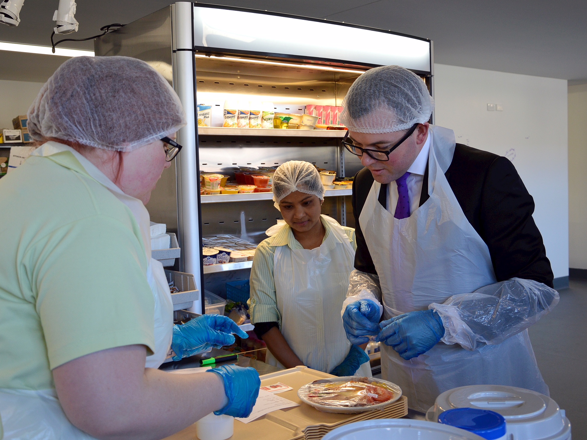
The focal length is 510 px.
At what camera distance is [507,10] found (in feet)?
13.3

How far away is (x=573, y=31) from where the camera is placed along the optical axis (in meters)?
4.81

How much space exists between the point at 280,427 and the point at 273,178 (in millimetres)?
1562

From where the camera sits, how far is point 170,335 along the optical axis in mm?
1075

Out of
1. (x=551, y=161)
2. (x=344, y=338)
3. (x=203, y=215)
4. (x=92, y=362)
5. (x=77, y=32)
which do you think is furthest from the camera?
(x=551, y=161)

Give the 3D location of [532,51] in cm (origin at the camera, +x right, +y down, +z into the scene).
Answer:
(261, -184, 555)

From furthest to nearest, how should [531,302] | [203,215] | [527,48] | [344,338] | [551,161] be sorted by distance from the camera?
[551,161] → [527,48] → [203,215] → [344,338] → [531,302]

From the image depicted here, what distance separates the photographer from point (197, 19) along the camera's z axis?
2.41m

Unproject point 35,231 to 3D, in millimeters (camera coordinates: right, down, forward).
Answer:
(-405, 18, 805)

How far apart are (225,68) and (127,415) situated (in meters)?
2.68

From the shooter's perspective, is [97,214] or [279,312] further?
[279,312]

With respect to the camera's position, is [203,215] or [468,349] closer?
[468,349]

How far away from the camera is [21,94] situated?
7843 mm

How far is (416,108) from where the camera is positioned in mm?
1691

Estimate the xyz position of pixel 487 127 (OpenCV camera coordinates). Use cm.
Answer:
(250, -119, 657)

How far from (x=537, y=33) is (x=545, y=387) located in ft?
13.4

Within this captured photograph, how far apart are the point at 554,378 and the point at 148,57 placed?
422 centimetres

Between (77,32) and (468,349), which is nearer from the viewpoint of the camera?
(468,349)

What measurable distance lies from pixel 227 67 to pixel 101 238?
2.56 metres

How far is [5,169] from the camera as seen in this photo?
23.8ft

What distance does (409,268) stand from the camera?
5.97ft

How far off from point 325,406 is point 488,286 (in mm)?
701

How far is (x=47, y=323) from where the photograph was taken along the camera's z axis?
30.6 inches
